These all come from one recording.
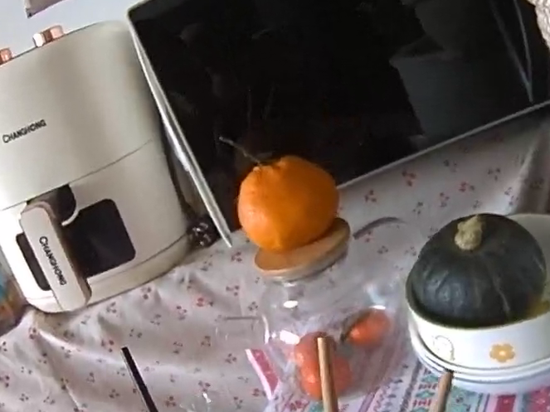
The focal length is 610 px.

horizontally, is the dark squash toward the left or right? right
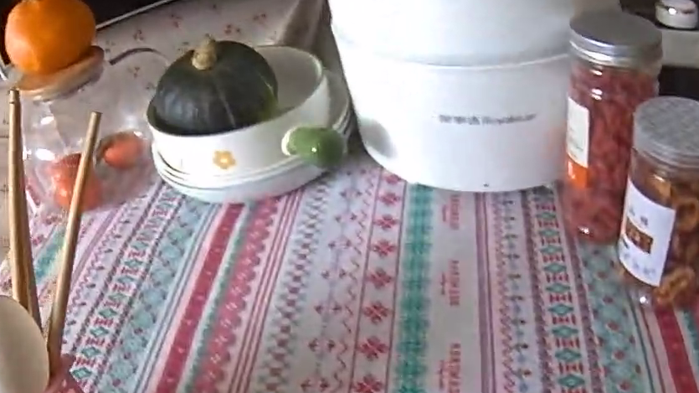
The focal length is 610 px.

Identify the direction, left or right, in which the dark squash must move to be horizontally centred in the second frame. right
